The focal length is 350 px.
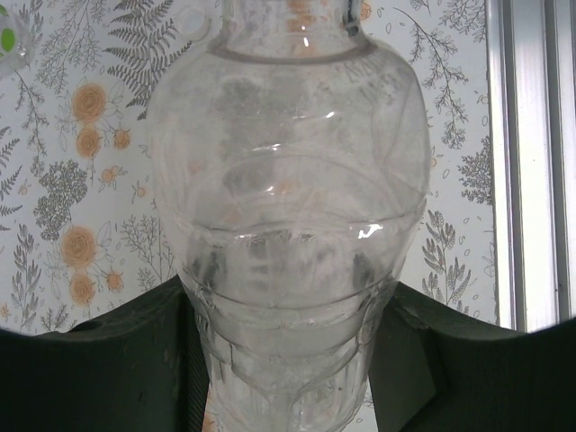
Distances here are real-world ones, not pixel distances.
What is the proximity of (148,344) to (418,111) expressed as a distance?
27.5cm

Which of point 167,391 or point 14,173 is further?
point 14,173

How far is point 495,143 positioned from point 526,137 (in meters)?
0.02

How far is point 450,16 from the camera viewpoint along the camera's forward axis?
0.29 meters

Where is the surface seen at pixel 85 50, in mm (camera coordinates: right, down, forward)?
(-207, -172, 362)

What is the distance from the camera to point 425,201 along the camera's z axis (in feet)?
0.93

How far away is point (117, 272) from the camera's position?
1.114 feet

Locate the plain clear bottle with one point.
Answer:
(288, 207)

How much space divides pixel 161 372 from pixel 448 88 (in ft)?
0.96

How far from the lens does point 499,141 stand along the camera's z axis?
0.27 m

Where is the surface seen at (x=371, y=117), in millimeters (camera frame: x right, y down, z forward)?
(69, -79, 280)

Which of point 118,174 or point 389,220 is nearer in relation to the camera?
point 389,220

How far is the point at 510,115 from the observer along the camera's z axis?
0.27m

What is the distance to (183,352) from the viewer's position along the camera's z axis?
97mm

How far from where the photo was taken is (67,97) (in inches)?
14.31

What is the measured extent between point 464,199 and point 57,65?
16.53 inches

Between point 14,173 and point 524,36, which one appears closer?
point 524,36

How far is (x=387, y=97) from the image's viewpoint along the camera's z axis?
28.6cm
